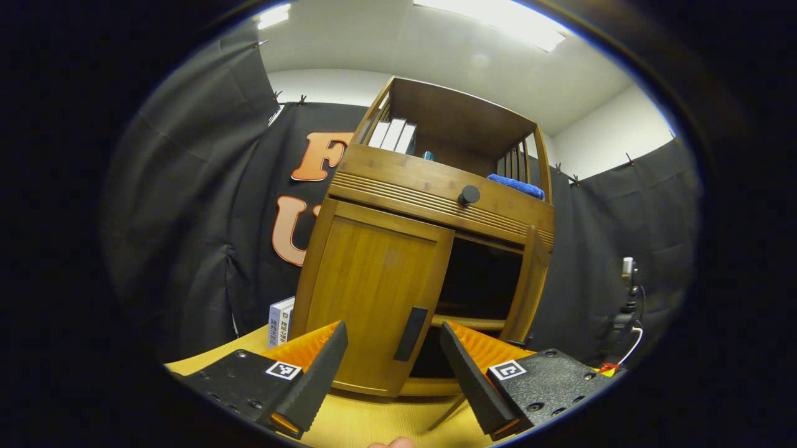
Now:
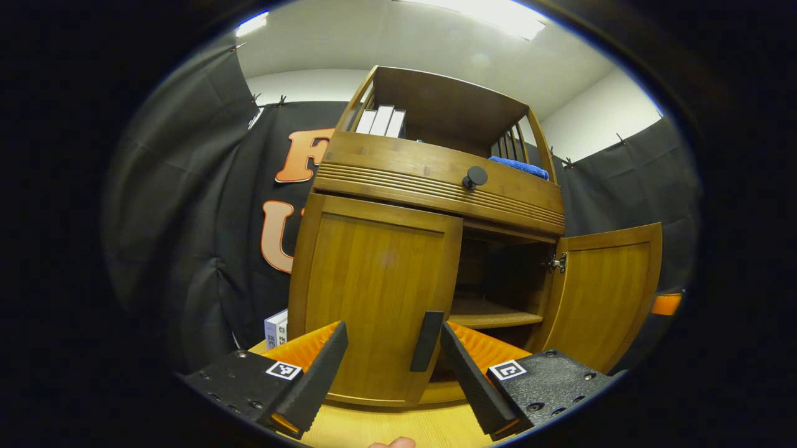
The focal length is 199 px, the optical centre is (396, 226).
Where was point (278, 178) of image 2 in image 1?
[294, 175]
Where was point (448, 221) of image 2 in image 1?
[441, 232]
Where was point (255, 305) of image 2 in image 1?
[260, 292]
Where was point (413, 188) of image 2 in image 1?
[414, 201]
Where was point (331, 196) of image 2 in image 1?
[343, 202]
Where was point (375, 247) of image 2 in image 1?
[376, 249]
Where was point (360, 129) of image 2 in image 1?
[372, 142]
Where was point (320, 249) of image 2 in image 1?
[330, 247]
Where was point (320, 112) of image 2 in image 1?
[338, 114]
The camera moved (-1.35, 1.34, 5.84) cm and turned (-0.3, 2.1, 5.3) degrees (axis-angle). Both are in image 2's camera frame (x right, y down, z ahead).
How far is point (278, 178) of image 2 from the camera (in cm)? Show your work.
Match in image 1: (294, 175)
Lens distortion: too large to triangulate
Depth ≈ 71.8 cm
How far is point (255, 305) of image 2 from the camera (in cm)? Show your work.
Match in image 1: (260, 292)
Lens distortion: too large to triangulate
Depth ≈ 69.5 cm
